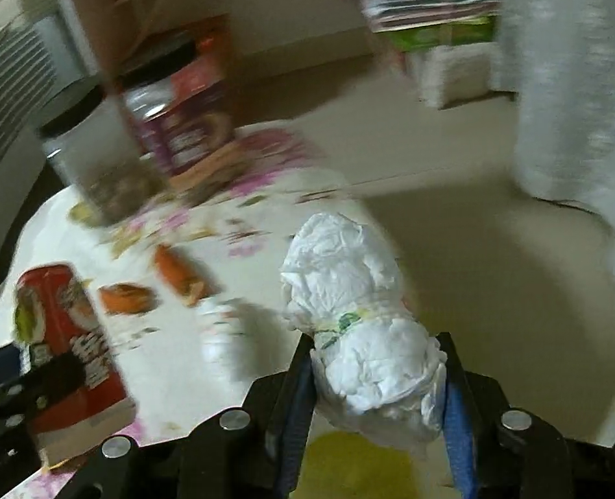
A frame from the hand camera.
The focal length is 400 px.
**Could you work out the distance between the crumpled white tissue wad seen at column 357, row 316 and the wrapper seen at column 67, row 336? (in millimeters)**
153 mm

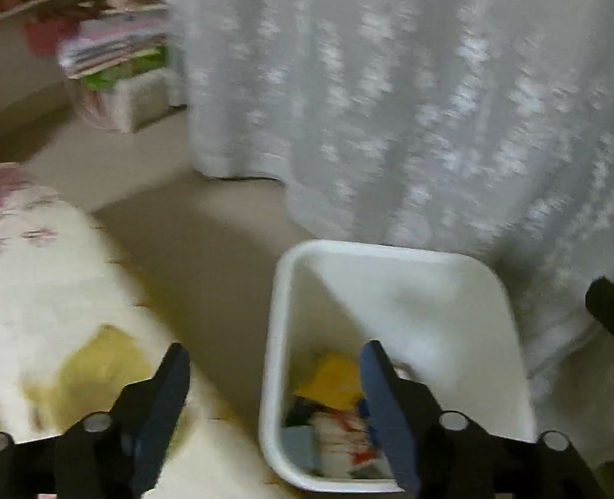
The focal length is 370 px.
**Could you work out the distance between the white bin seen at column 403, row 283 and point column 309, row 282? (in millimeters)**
100 mm

